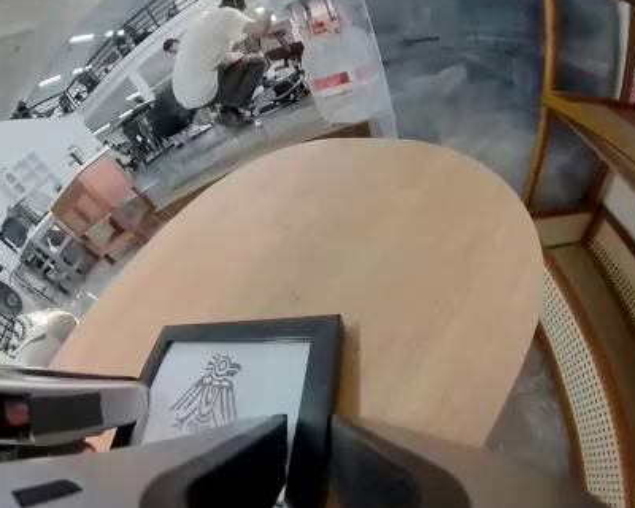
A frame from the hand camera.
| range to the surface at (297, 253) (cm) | 20.9 |
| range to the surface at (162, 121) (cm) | 245.4 |
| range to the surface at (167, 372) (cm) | 13.0 |
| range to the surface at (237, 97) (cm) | 163.4 |
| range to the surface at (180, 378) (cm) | 12.6 |
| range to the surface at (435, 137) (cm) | 41.9 |
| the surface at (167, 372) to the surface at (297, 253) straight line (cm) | 13.9 |
